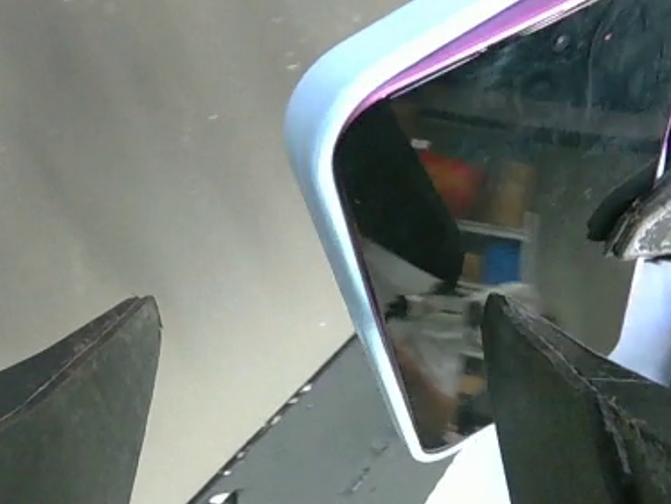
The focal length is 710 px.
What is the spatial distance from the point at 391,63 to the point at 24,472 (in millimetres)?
74

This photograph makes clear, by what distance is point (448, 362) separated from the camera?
16.6 cm

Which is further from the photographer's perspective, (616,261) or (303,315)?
(303,315)

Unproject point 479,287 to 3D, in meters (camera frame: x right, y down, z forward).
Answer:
(0.030, 0.007, 0.150)

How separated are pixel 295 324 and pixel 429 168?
0.216m

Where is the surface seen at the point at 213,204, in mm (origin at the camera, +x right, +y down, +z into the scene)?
(-50, -20, 288)

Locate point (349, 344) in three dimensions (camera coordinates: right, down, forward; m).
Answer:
(0.007, 0.047, 0.359)

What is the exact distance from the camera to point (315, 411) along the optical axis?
0.337 m

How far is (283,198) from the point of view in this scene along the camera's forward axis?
1.046 feet

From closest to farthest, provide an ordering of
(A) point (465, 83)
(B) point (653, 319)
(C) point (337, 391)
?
(A) point (465, 83) < (C) point (337, 391) < (B) point (653, 319)

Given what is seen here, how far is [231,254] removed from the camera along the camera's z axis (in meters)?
0.296

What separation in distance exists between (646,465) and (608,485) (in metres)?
0.011

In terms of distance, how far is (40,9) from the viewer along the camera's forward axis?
0.229 metres

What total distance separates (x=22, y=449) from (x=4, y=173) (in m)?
0.161

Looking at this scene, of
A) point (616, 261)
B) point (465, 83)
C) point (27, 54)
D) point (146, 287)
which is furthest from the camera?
point (146, 287)

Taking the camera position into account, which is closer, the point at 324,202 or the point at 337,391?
the point at 324,202

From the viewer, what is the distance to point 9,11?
0.724 feet

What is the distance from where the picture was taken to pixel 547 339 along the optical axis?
0.117 metres

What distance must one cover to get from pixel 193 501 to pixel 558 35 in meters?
0.238

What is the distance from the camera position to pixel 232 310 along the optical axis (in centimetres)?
29.8

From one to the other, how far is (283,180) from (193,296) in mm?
70

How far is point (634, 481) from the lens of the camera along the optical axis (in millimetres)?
79

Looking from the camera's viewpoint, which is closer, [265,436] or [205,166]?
[205,166]
